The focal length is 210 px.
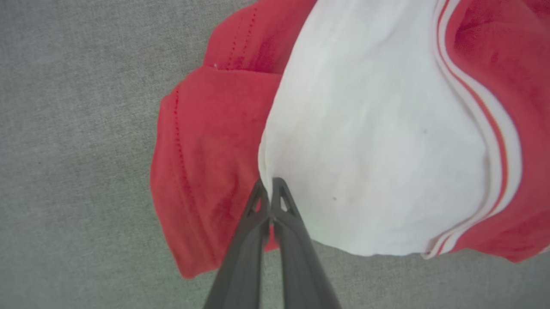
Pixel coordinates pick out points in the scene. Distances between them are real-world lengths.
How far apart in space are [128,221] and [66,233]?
41 mm

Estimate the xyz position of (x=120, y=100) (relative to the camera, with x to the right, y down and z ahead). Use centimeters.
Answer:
(-8.5, -2.7, 11.5)

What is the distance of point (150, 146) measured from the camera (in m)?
0.116

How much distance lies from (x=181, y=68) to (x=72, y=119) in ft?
0.226

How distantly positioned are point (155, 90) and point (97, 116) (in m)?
0.037

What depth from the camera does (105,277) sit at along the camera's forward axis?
124mm

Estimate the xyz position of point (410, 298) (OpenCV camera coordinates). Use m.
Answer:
(0.091, 0.100, 0.135)

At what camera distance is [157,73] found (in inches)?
4.51

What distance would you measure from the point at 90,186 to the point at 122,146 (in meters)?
0.031

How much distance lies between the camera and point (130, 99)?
0.377ft

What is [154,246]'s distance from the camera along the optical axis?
0.122m

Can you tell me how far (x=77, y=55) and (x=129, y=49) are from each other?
32 millimetres

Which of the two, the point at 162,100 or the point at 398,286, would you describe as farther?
the point at 398,286

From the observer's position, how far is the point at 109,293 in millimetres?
126

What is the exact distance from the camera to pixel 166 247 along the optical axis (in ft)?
0.400

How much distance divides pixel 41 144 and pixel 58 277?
8.4 centimetres

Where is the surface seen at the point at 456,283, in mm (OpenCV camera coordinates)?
(123, 91, 135)

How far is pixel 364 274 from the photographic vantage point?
13.0 centimetres

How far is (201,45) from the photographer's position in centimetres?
11.4
